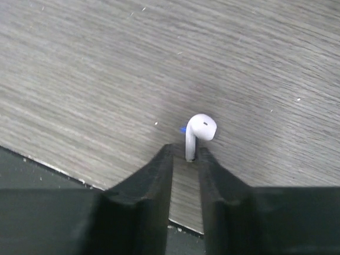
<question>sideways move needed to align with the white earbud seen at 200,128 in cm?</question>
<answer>right 0.9</answer>
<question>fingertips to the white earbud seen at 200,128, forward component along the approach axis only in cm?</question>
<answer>0.6</answer>
